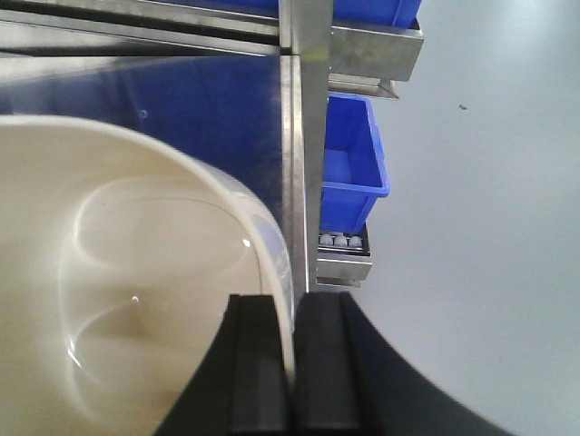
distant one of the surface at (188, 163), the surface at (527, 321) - The surface at (527, 321)
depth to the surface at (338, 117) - 1272 mm
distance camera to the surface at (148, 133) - 457 mm
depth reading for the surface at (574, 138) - 1710 mm
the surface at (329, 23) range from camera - 519 mm
